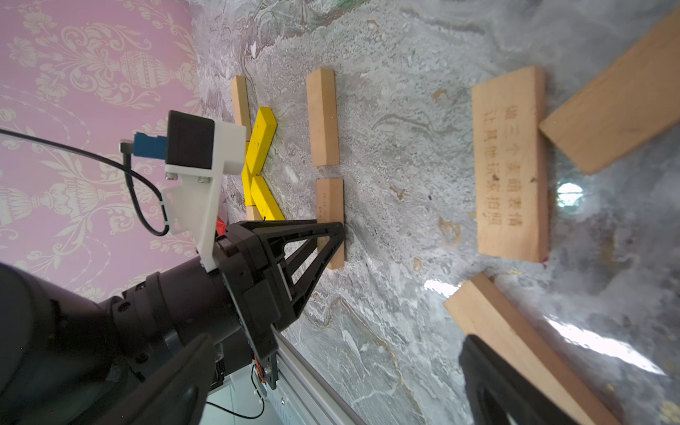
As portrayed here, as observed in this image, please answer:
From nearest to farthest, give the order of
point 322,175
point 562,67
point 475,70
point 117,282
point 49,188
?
point 562,67, point 475,70, point 322,175, point 49,188, point 117,282

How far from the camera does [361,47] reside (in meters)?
0.19

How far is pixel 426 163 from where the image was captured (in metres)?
0.16

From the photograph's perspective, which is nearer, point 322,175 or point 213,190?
point 213,190

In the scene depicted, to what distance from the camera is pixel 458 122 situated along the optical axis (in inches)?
5.51

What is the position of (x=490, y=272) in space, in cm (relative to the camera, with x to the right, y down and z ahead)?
(8.0, 3.0, 13.9)

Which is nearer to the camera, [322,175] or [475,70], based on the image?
[475,70]

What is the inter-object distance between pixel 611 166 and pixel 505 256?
0.05 metres

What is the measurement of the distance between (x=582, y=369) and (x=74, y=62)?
0.88 meters

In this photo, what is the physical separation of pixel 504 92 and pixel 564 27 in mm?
30

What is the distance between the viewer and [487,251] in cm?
12.4

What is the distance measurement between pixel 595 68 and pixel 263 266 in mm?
182

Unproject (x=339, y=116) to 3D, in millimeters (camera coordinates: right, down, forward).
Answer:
(0, -77, 216)

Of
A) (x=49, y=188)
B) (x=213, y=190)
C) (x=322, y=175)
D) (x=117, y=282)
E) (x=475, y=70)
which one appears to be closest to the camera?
(x=475, y=70)

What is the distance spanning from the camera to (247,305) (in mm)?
145

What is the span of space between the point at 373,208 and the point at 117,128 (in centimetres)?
69.8

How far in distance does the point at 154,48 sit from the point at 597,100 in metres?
0.84

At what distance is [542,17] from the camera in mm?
106

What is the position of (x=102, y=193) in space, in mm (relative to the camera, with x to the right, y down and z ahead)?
(-555, -42, 578)

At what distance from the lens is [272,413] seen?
474 millimetres

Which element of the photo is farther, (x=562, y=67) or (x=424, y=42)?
(x=424, y=42)

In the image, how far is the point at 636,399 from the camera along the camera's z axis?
10.3 centimetres

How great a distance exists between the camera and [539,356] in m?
0.12
